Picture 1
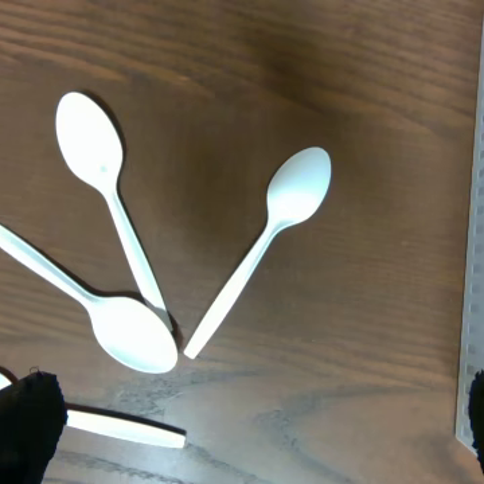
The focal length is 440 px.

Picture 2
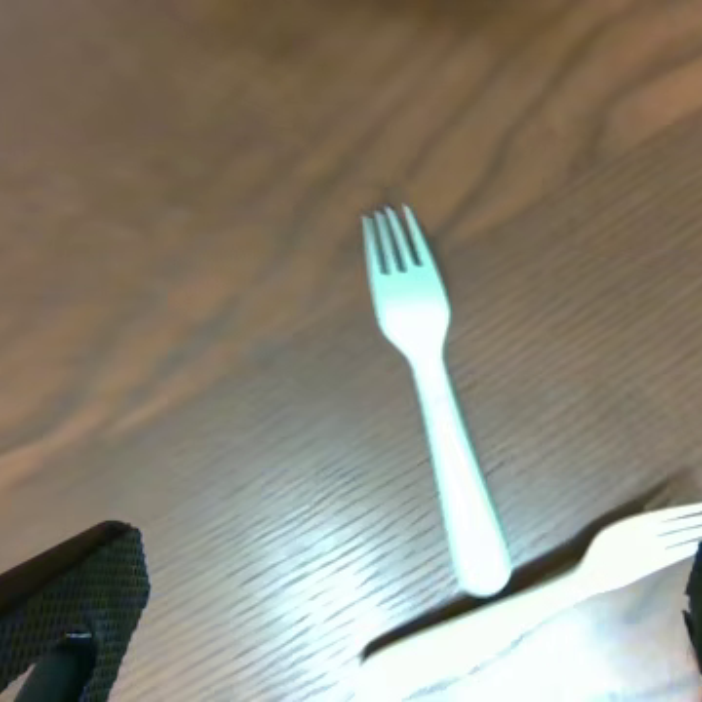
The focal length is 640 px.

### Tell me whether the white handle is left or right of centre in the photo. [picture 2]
right

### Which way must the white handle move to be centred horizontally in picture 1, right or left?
right

